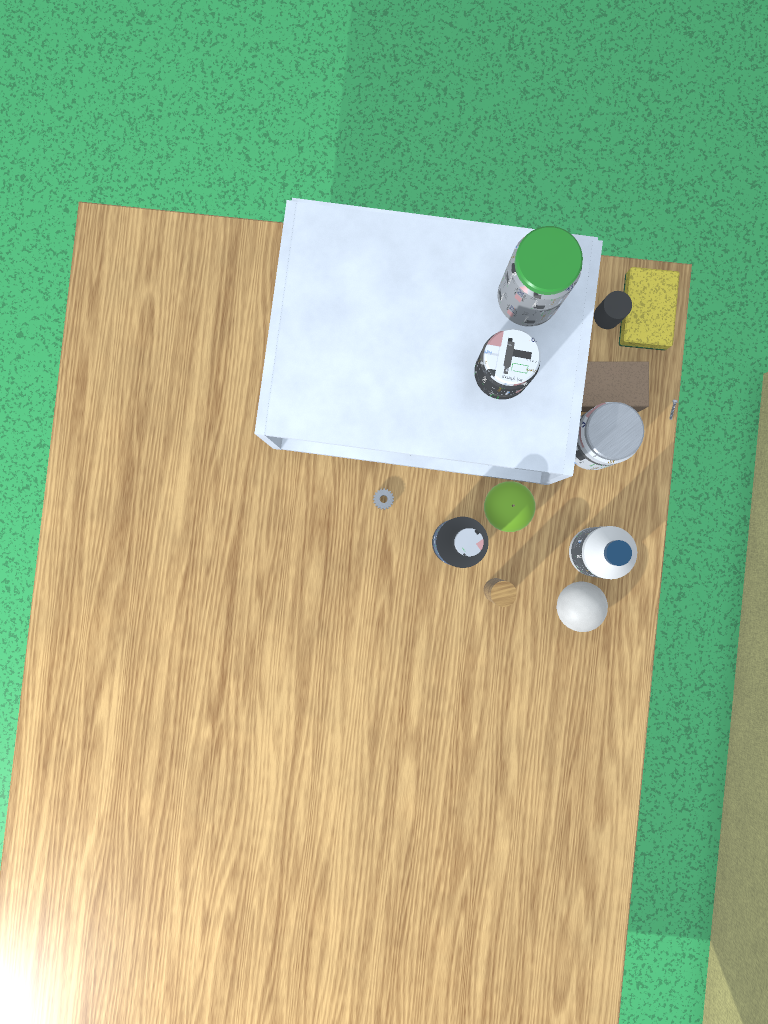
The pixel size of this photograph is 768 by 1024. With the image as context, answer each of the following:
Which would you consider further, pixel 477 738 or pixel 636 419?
pixel 477 738

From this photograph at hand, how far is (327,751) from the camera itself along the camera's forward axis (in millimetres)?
1227

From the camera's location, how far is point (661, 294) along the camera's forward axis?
1212 mm

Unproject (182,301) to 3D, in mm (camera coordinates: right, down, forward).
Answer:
(-267, -279, 1247)

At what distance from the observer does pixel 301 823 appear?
1224mm

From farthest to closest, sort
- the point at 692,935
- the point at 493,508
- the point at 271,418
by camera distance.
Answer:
the point at 692,935 > the point at 493,508 > the point at 271,418

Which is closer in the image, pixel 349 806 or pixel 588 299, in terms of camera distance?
pixel 588 299

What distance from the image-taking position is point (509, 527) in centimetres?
118.6

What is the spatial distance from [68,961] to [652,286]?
115.5 cm

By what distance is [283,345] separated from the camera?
107.0 cm

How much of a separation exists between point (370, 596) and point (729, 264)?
1.162 m

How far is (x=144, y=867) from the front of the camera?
4.015 feet

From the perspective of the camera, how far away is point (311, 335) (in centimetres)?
107.0

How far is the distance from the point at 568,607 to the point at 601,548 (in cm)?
10.1

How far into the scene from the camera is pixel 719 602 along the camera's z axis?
1888 millimetres

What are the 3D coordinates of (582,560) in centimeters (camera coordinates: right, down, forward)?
(24.3, 5.9, 115.3)

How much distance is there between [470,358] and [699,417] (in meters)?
0.992
